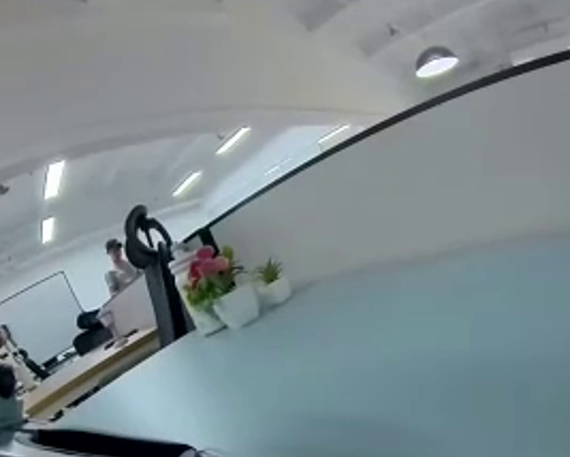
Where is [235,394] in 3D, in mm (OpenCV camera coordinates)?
(-62, 180, 332)

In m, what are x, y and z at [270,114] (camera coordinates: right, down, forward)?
(-0.187, -1.264, 3.718)

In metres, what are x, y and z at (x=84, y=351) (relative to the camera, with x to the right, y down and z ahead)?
(-1.513, 0.793, 2.167)

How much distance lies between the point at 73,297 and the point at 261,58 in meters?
3.565

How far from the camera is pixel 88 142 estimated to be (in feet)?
8.135

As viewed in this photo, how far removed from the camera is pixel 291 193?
0.737 meters

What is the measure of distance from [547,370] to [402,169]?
438 millimetres

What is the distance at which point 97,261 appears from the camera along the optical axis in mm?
5988

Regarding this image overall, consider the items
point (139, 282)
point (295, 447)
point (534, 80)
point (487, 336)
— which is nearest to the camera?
point (295, 447)

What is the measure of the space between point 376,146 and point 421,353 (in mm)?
413

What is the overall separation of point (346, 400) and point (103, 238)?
691.1cm

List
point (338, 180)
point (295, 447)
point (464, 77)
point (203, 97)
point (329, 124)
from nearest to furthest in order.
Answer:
point (295, 447) → point (338, 180) → point (203, 97) → point (329, 124) → point (464, 77)

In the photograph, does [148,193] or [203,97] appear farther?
[148,193]

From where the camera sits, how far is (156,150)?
5138mm

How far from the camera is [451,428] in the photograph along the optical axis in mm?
148

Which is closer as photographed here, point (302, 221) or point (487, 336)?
point (487, 336)

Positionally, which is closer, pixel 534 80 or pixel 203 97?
pixel 534 80

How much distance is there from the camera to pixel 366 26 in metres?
4.594

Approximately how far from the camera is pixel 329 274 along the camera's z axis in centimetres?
71.1

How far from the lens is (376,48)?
16.855 feet

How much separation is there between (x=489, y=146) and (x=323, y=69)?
452.7cm

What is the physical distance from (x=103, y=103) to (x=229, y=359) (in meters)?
2.827

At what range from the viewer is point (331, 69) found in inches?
179.97
